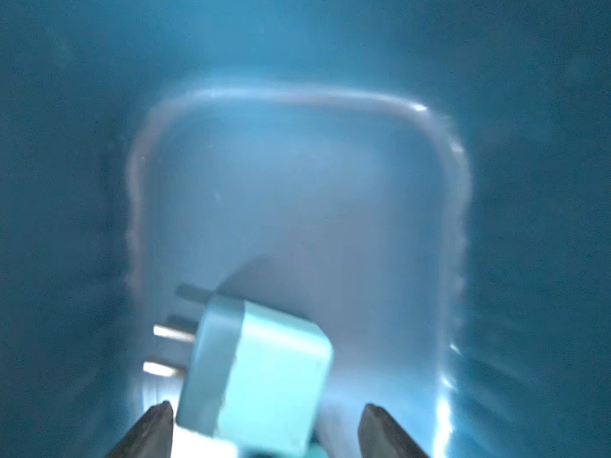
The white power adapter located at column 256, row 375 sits 9.8 centimeters from the camera.
